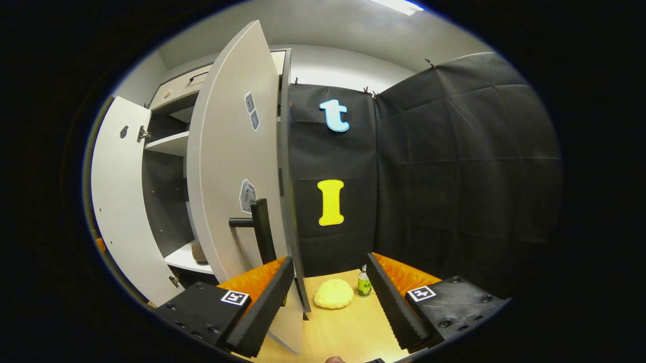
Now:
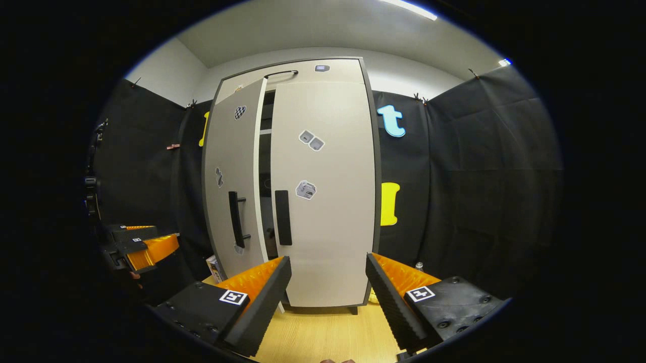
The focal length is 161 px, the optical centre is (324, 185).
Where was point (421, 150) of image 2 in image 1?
[367, 144]
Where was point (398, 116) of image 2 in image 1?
[343, 110]
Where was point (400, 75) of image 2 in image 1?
[351, 70]
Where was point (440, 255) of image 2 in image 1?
[396, 252]
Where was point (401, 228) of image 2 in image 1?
[349, 227]
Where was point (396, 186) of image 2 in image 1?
[340, 183]
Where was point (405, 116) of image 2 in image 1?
[350, 110]
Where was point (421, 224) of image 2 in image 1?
[372, 221]
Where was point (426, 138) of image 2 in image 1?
[373, 132]
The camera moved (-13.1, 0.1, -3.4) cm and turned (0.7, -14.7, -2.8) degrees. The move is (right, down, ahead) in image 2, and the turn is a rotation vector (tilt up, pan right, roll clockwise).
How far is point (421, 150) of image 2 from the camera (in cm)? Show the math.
In image 1: (367, 144)
Lens distortion: too large to triangulate
Depth ~ 104.0 cm
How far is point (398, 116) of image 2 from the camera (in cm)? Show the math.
In image 1: (343, 110)
Lens distortion: too large to triangulate
Depth ~ 102.5 cm
